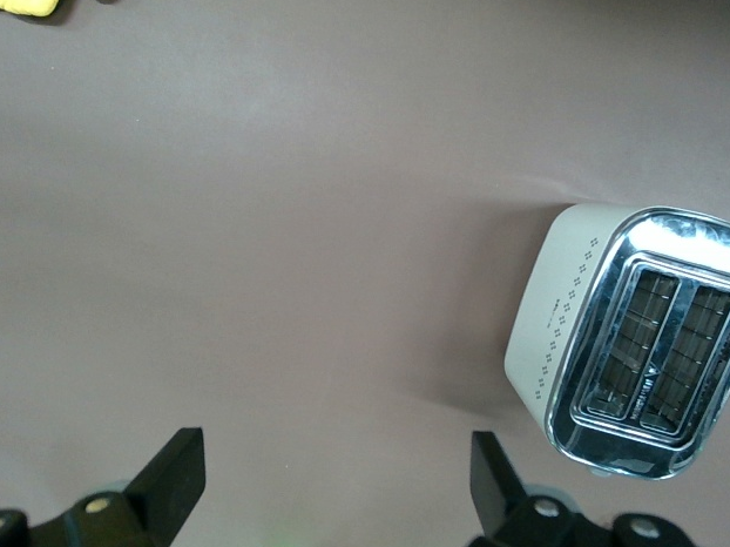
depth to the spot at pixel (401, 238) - 573 mm
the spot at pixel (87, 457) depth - 644 mm
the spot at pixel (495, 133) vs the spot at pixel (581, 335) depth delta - 143 mm
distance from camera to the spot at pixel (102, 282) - 599 mm
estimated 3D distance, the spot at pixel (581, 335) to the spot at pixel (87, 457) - 669 mm
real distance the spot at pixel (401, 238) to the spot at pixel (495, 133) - 171 mm
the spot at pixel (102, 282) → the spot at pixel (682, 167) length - 747 mm
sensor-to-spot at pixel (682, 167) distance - 543 mm
